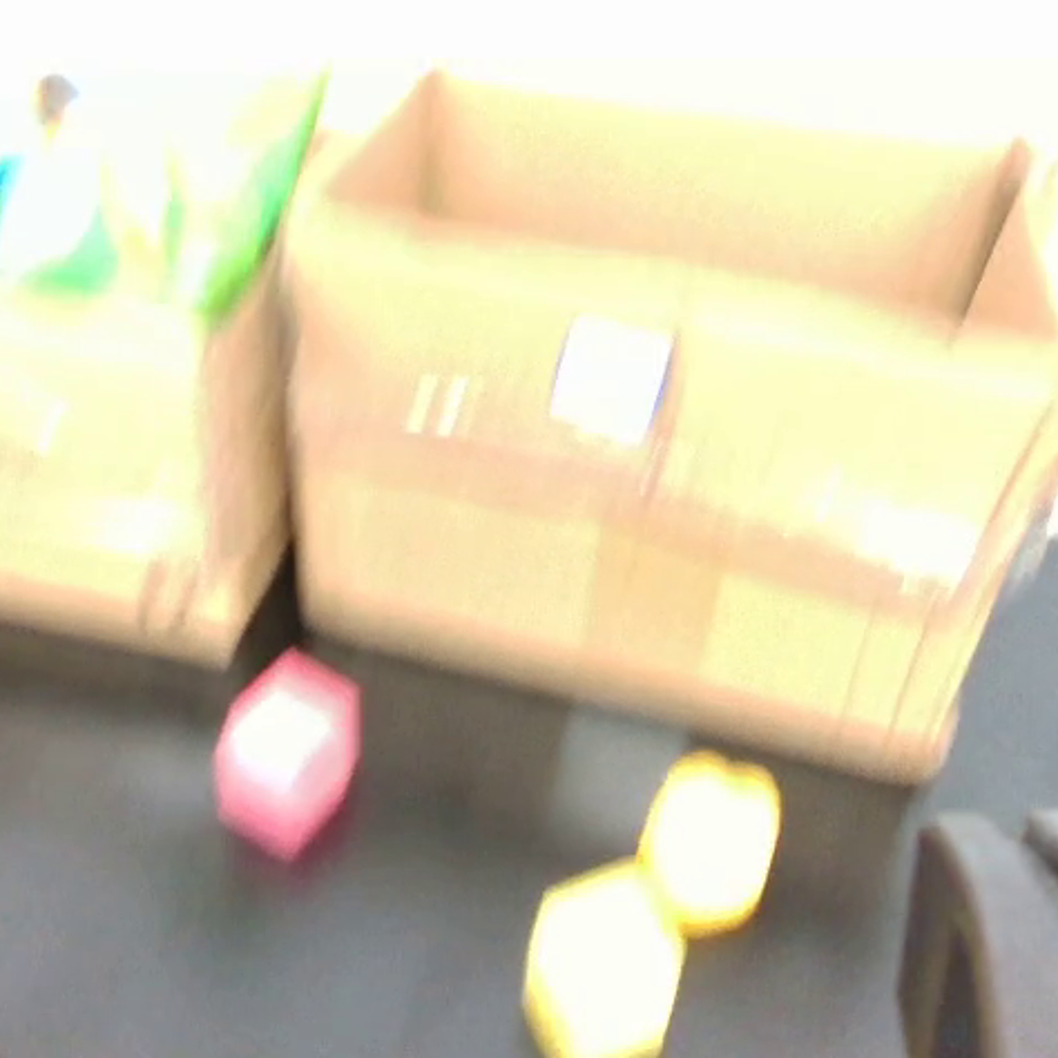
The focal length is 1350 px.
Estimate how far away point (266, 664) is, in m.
0.595
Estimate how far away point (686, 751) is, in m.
0.571
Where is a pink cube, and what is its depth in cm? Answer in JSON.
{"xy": [289, 746], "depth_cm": 50.9}
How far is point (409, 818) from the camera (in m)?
0.535
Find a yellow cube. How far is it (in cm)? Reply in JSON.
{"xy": [606, 945], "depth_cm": 45.1}
